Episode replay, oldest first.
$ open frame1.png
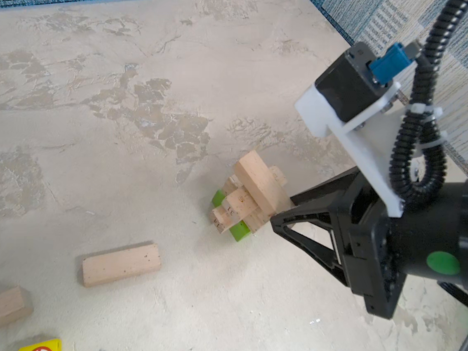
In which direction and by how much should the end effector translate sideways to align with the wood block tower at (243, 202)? Right 2.3 cm
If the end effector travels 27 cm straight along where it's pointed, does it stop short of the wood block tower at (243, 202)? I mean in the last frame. No
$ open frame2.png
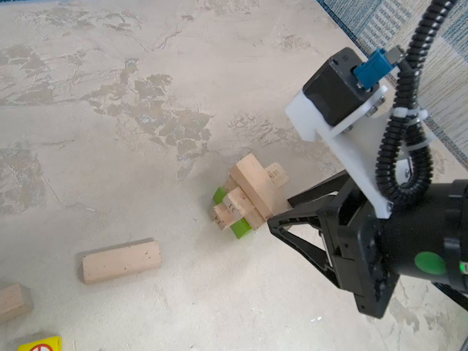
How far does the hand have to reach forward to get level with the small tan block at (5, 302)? 10.4 cm
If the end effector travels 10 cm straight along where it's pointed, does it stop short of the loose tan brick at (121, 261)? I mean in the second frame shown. Yes
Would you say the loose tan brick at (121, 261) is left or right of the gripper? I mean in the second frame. Left
